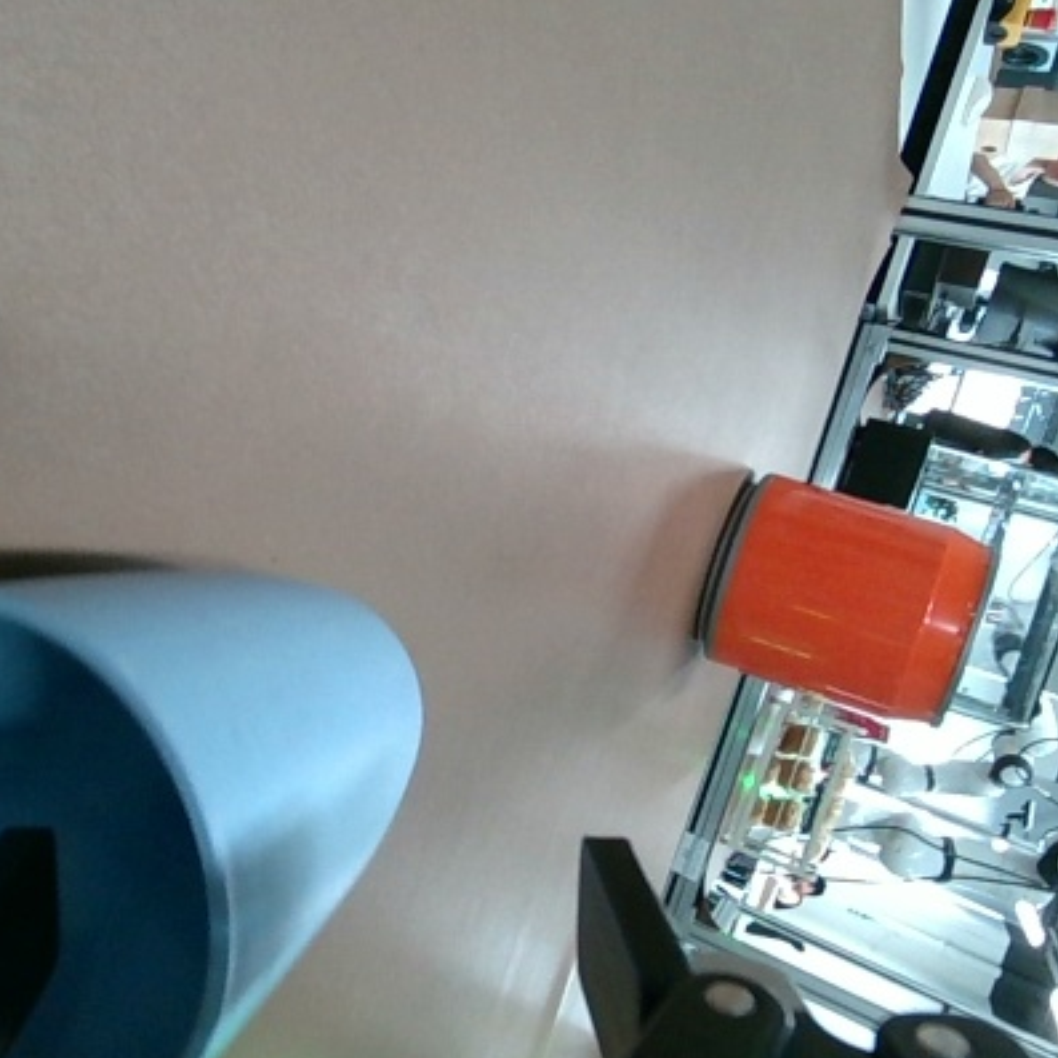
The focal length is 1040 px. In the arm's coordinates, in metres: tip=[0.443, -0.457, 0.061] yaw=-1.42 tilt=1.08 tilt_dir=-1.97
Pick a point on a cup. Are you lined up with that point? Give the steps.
Cup: at (123, 838)
Going straight down, the gripper lands at: (308, 899)
Error right in the picture ~ 0.005 m (measured parallel to the ground, though from here the point appears left of the landing spot)
Error up in the picture ~ -0.021 m (measured parallel to the ground, though from here the point appears above the landing spot)
Picture right, in the arm's axes = (cos(yaw), sin(yaw)) = (cos(-1.42), sin(-1.42)) = (0.150, -0.989)
Picture up, in the arm's axes = (-sin(yaw), cos(yaw)) = (0.989, 0.150)
Move = error right * picture right + error up * picture up = 0.005 * (0.150, -0.989) + (-0.021) * (0.989, 0.150) = (-0.020, -0.008) m
Target = tip + move = (0.443, -0.457) + (-0.020, -0.008) = (0.423, -0.465) m
Length of the move = sqrt((-0.020)**2 + (-0.008)**2) = 0.022 m
Lined up (within 0.02 m)? 0.022 >= 0.02, so no
